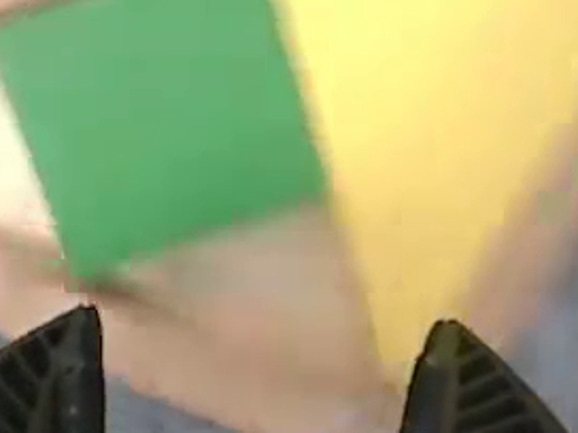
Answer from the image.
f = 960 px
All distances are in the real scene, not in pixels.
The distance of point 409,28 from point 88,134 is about 2 in.
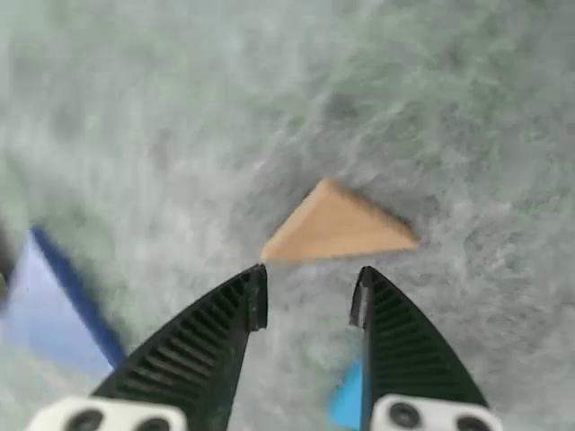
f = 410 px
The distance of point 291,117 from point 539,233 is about 3 in.
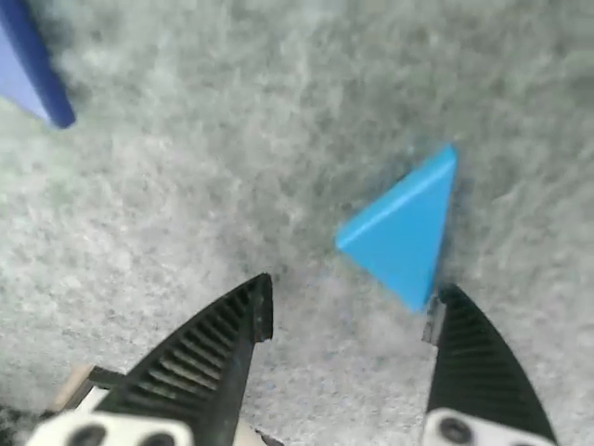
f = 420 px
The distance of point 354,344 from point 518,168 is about 3 in.
